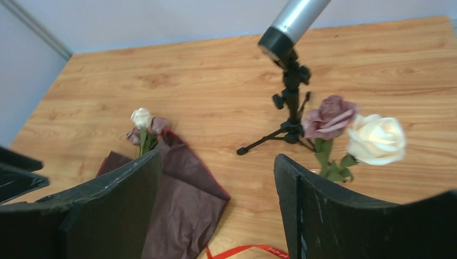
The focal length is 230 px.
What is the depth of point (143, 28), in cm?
69.2
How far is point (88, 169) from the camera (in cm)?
54.3
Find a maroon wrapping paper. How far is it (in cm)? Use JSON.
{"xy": [192, 198], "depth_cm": 39.5}
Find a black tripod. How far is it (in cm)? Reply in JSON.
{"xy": [296, 75], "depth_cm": 26.6}
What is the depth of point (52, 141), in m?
0.634
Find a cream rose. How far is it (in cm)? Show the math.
Pixel: (376, 144)
Edges: (349, 138), (405, 141)
Span in pixels = sqrt((405 - 349)^2 + (141 - 138)^2) = 56 px
Physical span ≈ 4.4 cm
Depth = focal length * physical span / span in pixels = 230 * 4.4 / 56 = 18.1 cm
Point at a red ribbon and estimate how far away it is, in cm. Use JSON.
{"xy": [270, 249], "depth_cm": 35.4}
